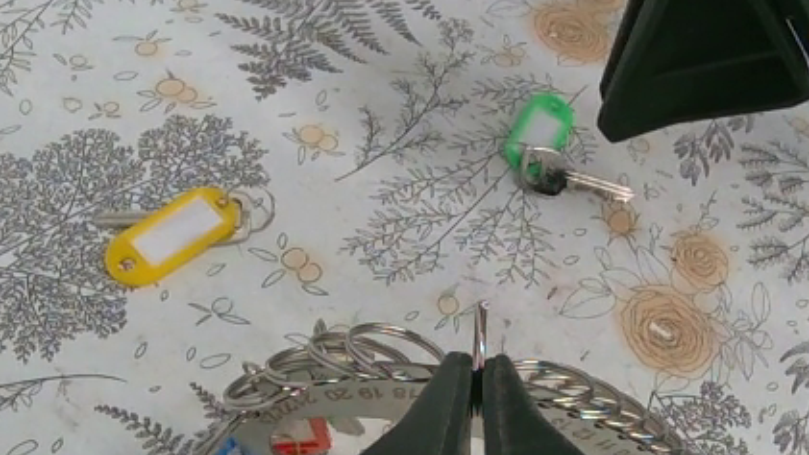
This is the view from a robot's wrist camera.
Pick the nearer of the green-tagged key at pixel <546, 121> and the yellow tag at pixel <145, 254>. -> yellow tag
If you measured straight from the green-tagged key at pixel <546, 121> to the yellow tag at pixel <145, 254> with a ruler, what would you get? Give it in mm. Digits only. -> 173
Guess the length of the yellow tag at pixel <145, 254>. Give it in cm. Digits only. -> 4.8
